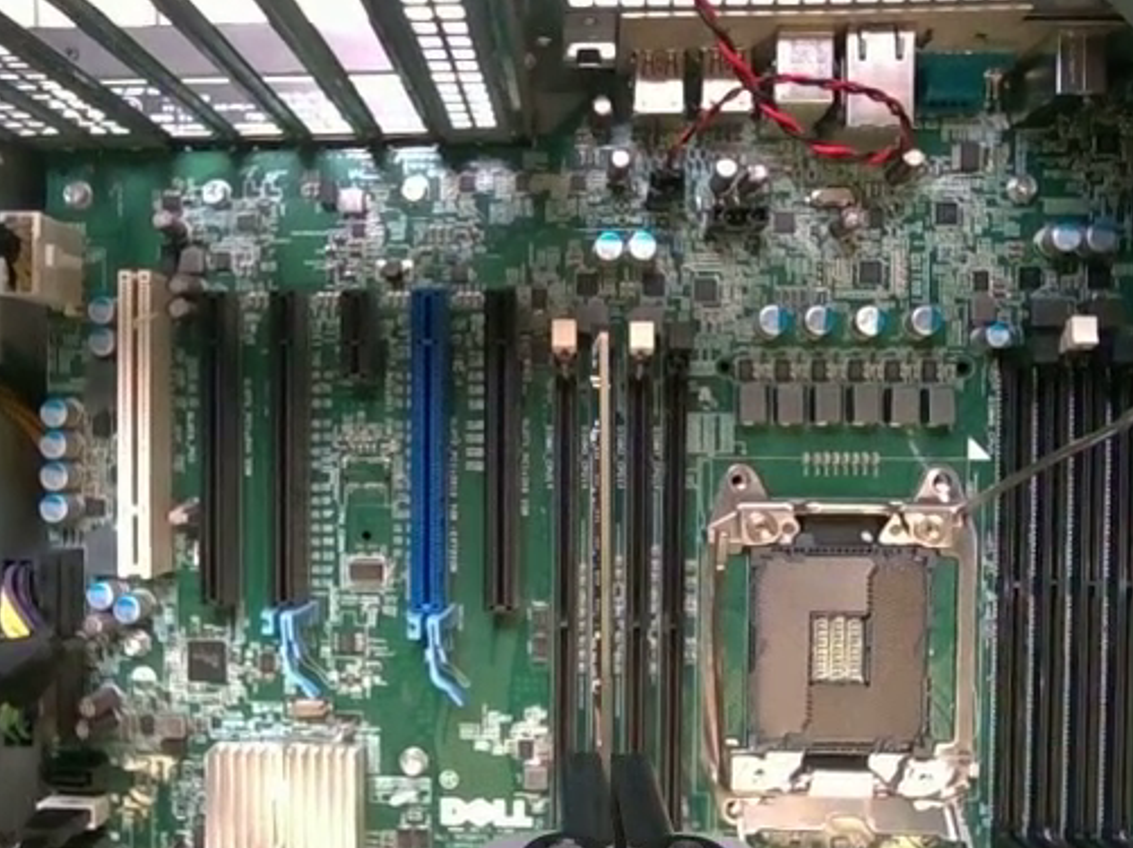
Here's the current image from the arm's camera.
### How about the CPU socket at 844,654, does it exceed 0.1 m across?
no

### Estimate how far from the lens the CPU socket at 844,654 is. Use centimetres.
25.2 cm

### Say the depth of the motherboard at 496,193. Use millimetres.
256 mm

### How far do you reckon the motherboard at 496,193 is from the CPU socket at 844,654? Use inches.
6.5 in

